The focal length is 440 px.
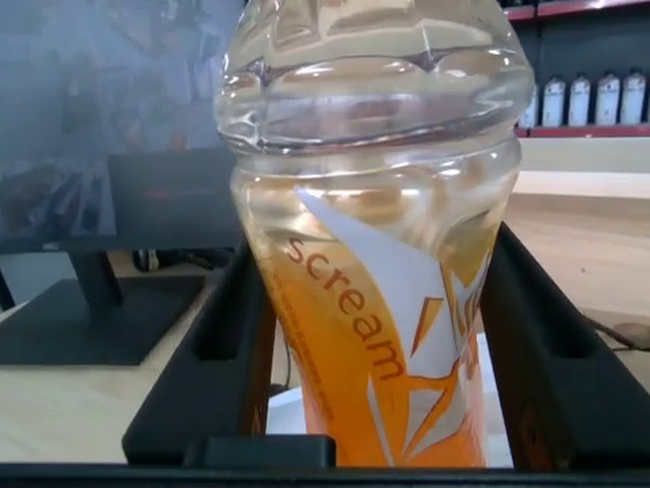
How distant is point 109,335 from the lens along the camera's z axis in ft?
1.643

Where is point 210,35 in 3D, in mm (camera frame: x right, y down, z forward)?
(-108, -197, 425)

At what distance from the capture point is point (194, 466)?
0.204 feet

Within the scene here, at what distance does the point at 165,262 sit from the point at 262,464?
634 millimetres

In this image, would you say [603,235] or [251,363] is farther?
[603,235]

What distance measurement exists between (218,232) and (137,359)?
5.96 inches

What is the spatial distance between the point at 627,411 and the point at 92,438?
417 mm

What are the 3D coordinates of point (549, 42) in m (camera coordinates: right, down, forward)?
(0.873, -0.784, 1.682)

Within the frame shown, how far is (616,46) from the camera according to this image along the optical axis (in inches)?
62.62

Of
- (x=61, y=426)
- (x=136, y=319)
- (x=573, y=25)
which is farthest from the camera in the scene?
(x=573, y=25)

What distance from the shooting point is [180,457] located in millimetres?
66

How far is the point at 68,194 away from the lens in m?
0.479

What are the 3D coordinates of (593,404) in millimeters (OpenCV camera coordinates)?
(43, 25, 68)

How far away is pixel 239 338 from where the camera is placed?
0.089 m

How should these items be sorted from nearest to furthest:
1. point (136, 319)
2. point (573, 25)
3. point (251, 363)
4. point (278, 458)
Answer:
point (278, 458) < point (251, 363) < point (136, 319) < point (573, 25)

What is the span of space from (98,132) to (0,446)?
297 mm

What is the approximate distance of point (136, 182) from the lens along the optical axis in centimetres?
46.4

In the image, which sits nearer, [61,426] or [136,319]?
[61,426]

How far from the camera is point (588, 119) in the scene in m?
1.608

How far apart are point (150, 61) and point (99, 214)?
6.52 inches

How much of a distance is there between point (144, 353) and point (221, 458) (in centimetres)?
44.3

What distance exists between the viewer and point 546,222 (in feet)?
1.450

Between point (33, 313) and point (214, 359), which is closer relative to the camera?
point (214, 359)
